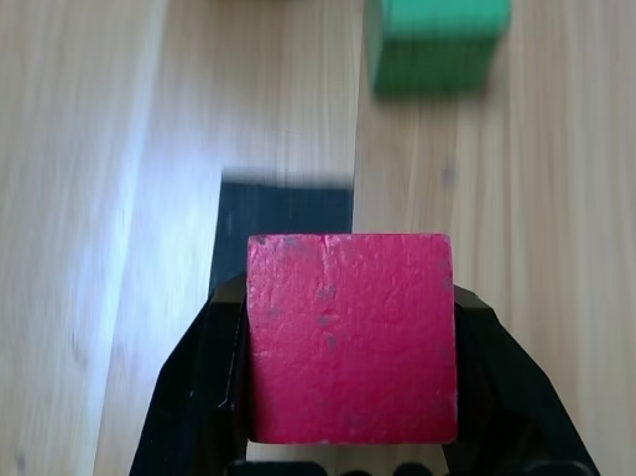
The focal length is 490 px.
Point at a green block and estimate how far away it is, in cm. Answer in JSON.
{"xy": [436, 26], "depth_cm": 16.2}
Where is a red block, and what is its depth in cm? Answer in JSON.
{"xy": [350, 312], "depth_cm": 9.8}
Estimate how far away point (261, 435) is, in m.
0.10
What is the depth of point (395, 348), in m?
0.10
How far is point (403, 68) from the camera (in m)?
0.18
